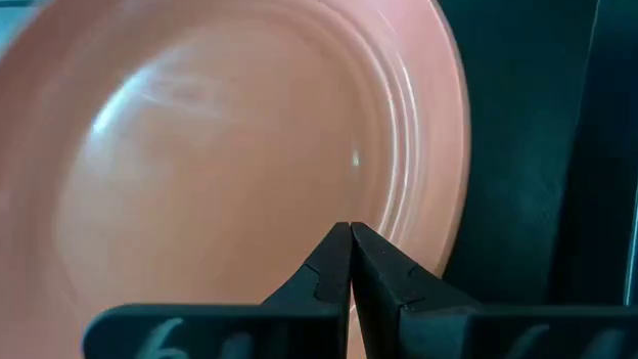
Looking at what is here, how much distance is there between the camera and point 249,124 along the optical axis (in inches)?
6.13

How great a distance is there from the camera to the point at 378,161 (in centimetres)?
12.6

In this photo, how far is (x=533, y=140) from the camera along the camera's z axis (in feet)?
0.382

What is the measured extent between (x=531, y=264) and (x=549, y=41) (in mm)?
87

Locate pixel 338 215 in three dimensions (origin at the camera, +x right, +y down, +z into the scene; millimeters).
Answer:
(8, 14, 129)

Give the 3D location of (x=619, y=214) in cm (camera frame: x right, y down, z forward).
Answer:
(9.2, 1.1, 9.9)

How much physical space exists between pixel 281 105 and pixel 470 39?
0.285 ft

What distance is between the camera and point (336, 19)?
14.5 centimetres

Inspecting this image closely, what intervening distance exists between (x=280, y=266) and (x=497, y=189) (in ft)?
0.279

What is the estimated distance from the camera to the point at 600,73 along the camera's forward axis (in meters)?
0.115

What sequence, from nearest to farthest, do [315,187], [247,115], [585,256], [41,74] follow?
[585,256], [315,187], [247,115], [41,74]

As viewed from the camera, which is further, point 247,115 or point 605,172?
point 247,115

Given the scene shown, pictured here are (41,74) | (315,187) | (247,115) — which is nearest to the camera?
(315,187)

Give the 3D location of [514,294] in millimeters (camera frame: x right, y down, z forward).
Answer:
(61, 36, 102)

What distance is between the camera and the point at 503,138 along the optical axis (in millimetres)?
120

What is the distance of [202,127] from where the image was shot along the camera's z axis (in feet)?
0.540

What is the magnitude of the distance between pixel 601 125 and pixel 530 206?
0.036m

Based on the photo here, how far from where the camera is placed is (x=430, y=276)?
0.226 feet

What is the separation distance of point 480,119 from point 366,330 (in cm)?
9.0

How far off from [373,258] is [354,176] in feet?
0.183

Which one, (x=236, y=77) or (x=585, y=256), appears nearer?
(x=585, y=256)

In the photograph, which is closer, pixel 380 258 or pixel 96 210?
pixel 380 258

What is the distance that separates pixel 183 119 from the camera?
0.170 metres
